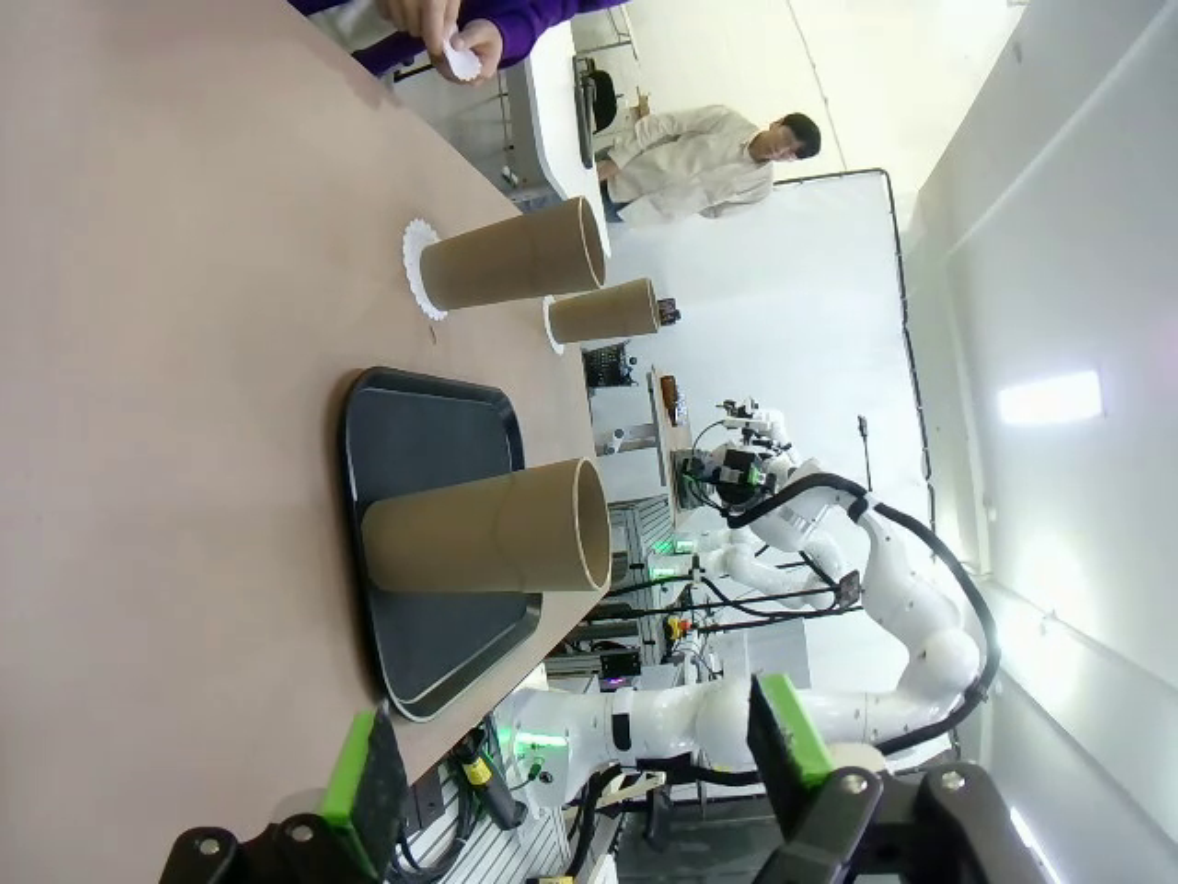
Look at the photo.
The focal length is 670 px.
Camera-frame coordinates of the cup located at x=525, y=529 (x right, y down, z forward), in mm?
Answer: (-30, 42, 385)
